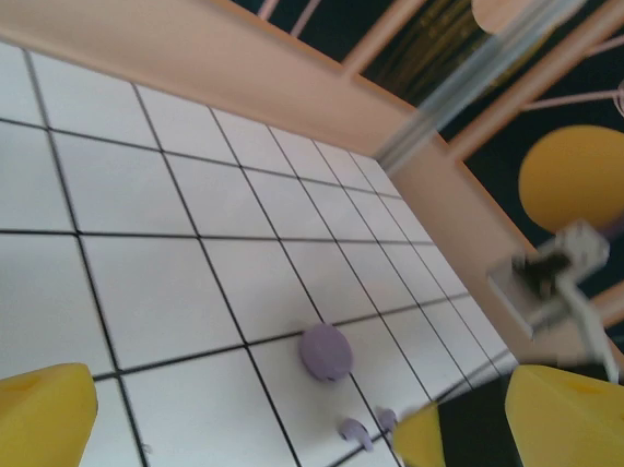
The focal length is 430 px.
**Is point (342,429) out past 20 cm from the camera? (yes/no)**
yes

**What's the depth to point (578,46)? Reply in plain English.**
As far as I can tell, point (578,46) is 69.4 cm from the camera.

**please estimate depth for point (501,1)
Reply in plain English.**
Seen from the camera, point (501,1) lies at a depth of 67.4 cm.

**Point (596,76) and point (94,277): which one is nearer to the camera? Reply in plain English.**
Of point (596,76) and point (94,277), the camera is closer to point (94,277).

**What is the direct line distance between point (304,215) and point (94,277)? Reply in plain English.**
The vector from point (304,215) to point (94,277) has a length of 27.4 cm.

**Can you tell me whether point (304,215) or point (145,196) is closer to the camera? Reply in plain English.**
Of point (304,215) and point (145,196), the one in front from the camera's view is point (145,196).

